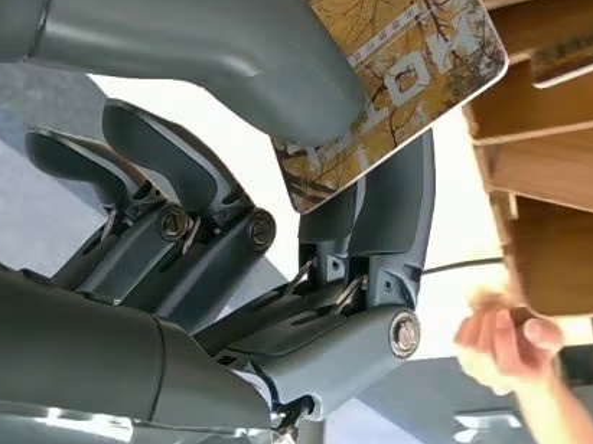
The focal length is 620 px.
How far away from the viewer does point (587, 306) sit? Measure in cm. Tell me briefly. From where the picture was taken, point (587, 306) is about 25.5 cm away.
Distance between point (573, 307) and point (577, 100) please
Measure in cm. Tell me briefly. The estimated distance from point (577, 100) to point (573, 307) is 9.0 cm.
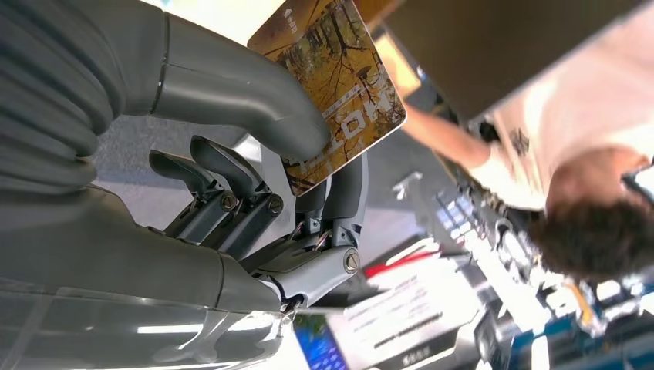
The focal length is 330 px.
How far away from the viewer does point (558, 58) sit? Measure in cm. Tell me briefly. From where the picture was taken, point (558, 58) is about 26.8 cm away.
Distance between point (558, 58) and point (588, 304) please
Measure in cm. Tell me briefly. The estimated distance from point (588, 304) to point (558, 58) is 208.2 cm.
